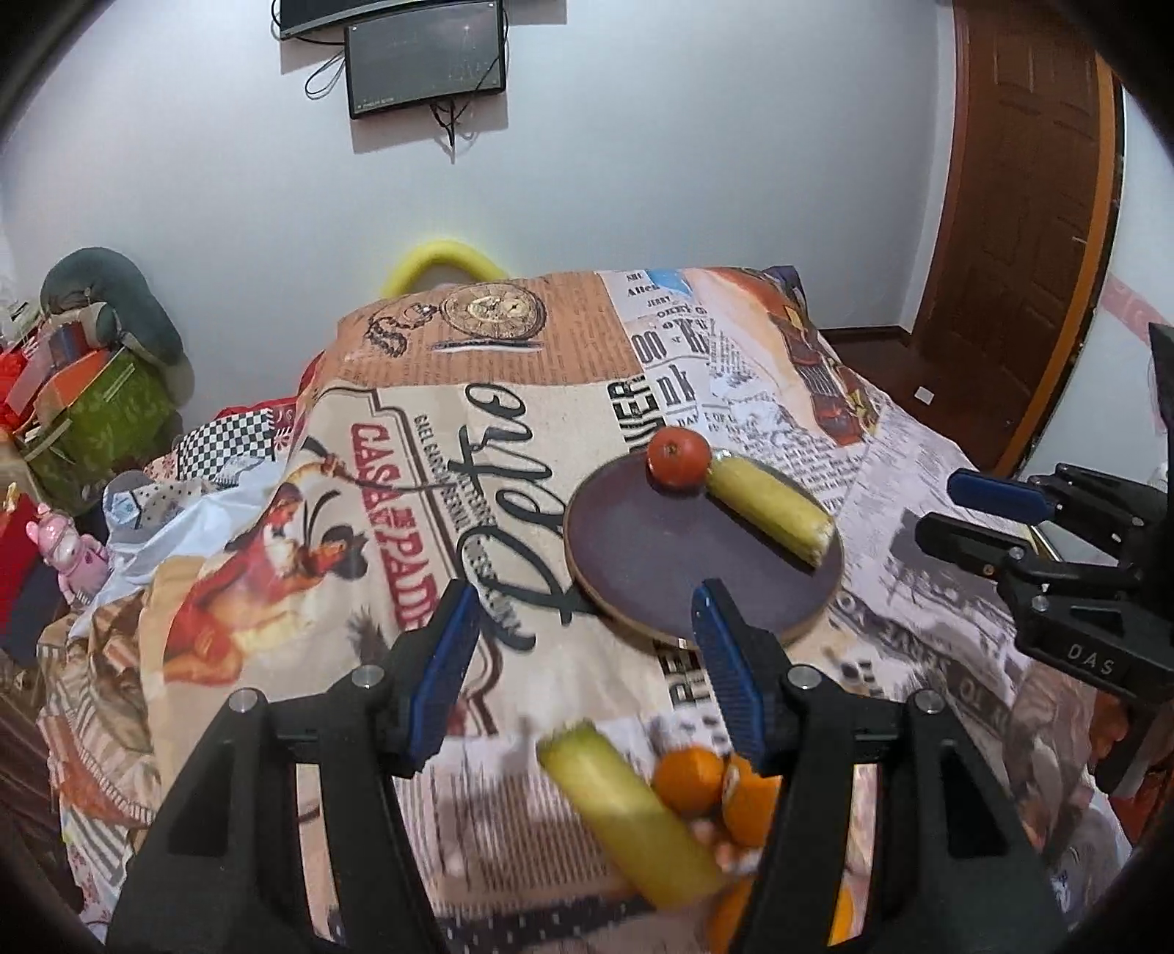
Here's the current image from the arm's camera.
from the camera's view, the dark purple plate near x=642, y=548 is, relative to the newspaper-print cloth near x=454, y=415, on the right.
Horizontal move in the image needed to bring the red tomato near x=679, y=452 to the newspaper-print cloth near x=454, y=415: left.
